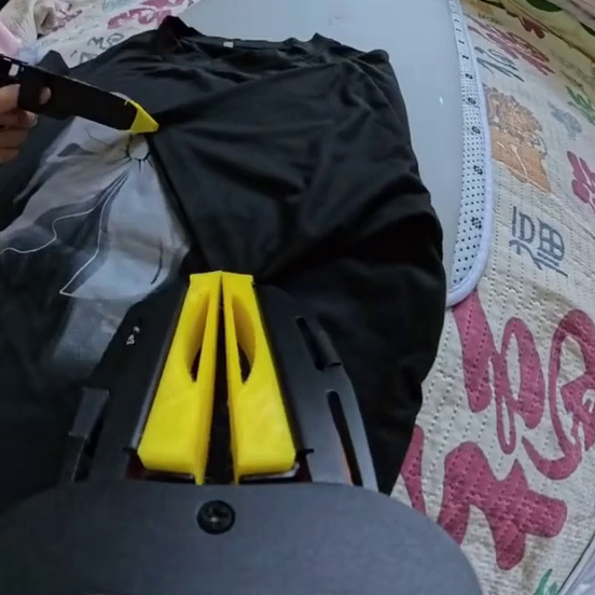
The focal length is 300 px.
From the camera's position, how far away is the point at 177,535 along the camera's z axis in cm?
4.1

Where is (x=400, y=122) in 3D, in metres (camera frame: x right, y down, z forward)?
(0.146, -0.222, 0.354)

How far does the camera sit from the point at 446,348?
0.295 m

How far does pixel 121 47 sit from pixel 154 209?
50.6 centimetres

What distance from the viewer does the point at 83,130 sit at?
1.115 ft

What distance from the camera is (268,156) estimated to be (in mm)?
318

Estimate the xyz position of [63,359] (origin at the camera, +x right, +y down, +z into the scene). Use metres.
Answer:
(-0.225, 0.065, 0.232)

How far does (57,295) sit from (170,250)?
13.7 cm

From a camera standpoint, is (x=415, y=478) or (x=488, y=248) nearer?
(x=415, y=478)

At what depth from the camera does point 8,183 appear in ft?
0.985

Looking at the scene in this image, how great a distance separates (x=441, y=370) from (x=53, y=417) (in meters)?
0.382

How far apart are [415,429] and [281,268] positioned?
199 millimetres

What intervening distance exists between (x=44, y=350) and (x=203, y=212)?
0.223 meters

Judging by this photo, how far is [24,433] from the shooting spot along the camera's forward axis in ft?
0.660

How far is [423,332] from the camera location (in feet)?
0.865

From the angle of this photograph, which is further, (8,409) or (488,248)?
(488,248)

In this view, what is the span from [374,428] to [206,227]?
239 millimetres

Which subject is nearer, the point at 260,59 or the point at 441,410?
the point at 441,410

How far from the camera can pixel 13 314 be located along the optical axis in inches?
9.37

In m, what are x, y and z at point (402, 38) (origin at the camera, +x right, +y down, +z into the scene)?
(0.257, -0.521, 0.486)

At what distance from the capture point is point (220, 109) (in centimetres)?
34.9
